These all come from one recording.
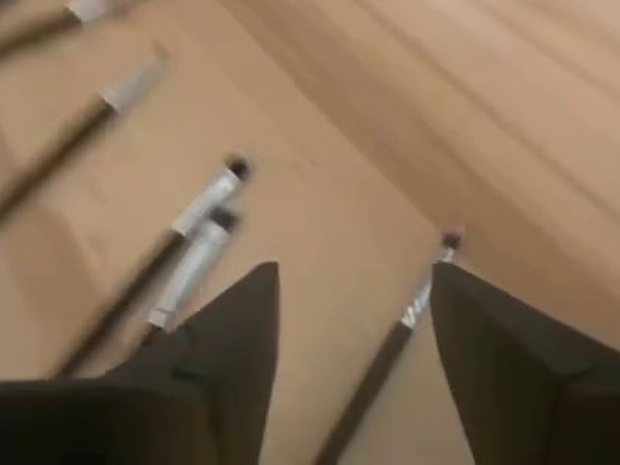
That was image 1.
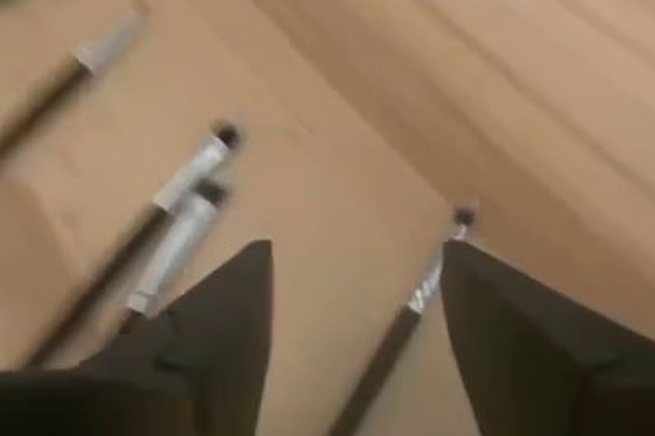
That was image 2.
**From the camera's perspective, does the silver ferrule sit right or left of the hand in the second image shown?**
left

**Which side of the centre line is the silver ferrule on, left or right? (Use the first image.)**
left

